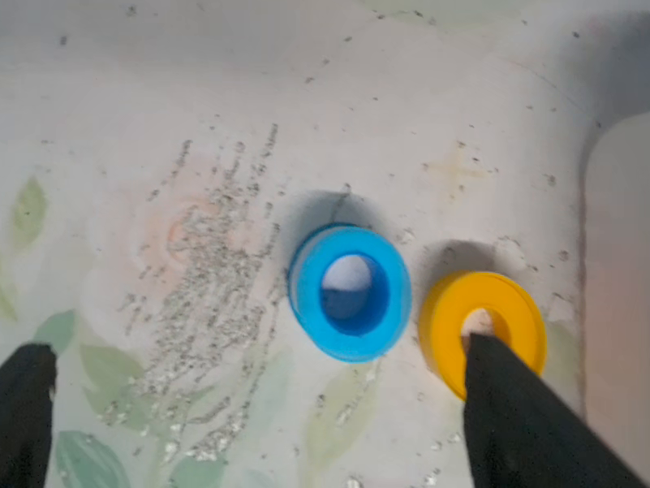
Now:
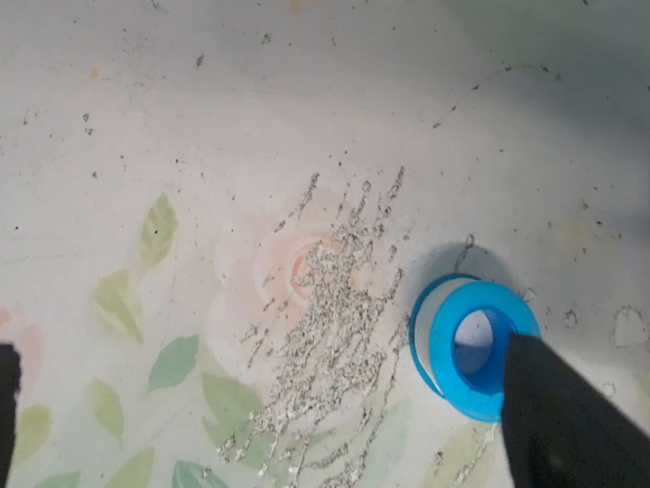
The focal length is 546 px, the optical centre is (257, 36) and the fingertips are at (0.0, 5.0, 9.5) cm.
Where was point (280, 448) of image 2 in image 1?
[162, 408]
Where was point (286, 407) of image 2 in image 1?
[166, 368]
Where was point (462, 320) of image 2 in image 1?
[329, 267]
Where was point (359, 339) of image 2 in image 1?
[237, 295]
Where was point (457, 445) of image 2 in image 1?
[338, 387]
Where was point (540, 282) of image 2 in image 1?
[417, 223]
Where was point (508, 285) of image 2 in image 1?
[383, 229]
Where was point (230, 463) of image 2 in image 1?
[112, 427]
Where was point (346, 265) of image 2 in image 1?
[221, 226]
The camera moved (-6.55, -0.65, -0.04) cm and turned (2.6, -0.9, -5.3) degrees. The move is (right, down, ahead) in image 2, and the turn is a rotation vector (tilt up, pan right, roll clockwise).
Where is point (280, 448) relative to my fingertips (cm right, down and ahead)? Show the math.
In image 1: (162, 408)
Lens distortion: small
Without the rotation = (162, 408) rotated by (-2.6, 0.9, 5.3) degrees = (132, 434)
Disparity in x = 132 - 280 = -148 px
Pixels from centre = 132 - 257 = -125 px
Depth = (focal length * move right - pixels from centre * move ahead) / disparity = (546 * (-6.55) - (-125) * (-0.04)) / (-148) = (-3576.3 - 5) / (-148) = -3581.3 / (-148) = 24.2 cm
Right of the camera ~ 1.1 cm
Down from the camera ~ 17.0 cm
Offset = (right, down, depth) - fingertips = (1.1, 17.0, 24.2) - (0.0, 5.0, 9.5) = (1.1, 12.0, 14.7) cm
Between the fingers? no
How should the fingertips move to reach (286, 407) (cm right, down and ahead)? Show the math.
In image 1: (166, 368)
Lens distortion: small
Without the rotation = (166, 368) rotated by (-2.6, 0.9, 5.3) degrees = (140, 392)
Disparity in x = 140 - 286 = -146 px
Pixels from centre = 140 - 257 = -117 px
Depth = (focal length * move right - pixels from centre * move ahead) / disparity = (546 * (-6.55) - (-117) * (-0.04)) / (-146) = (-3576.3 - 4.68) / (-146) = -3580.98 / (-146) = 24.5 cm
Right of the camera ~ 1.3 cm
Down from the camera ~ 15.5 cm
Offset = (right, down, depth) - fingertips = (1.3, 15.5, 24.5) - (0.0, 5.0, 9.5) = (1.3, 10.5, 15.0) cm
Between the fingers? no
